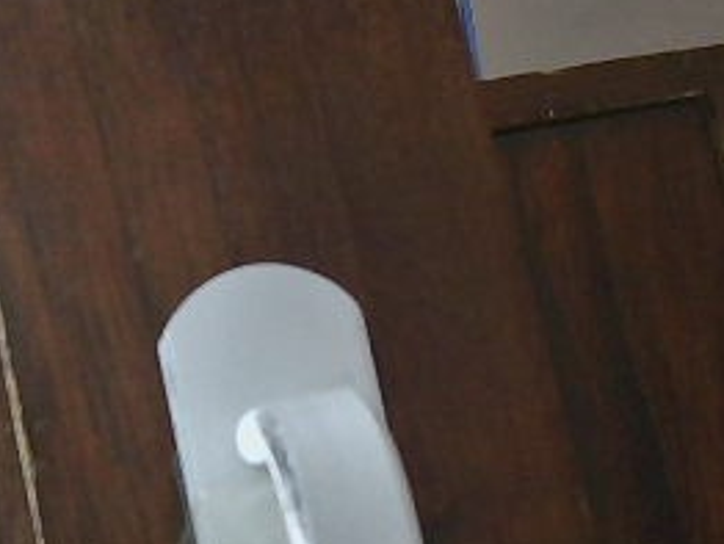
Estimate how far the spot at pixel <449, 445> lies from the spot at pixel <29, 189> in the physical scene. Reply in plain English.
Measured in 3D, the distance from the spot at pixel <29, 189> to the spot at pixel <449, 445> is 8.3 centimetres.
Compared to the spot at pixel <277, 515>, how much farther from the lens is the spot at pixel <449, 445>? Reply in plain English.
The extra depth of the spot at pixel <449, 445> over the spot at pixel <277, 515> is 4.8 centimetres.
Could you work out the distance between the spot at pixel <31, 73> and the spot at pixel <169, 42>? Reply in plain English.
The straight-line distance between the spot at pixel <31, 73> and the spot at pixel <169, 42> is 2.4 centimetres.
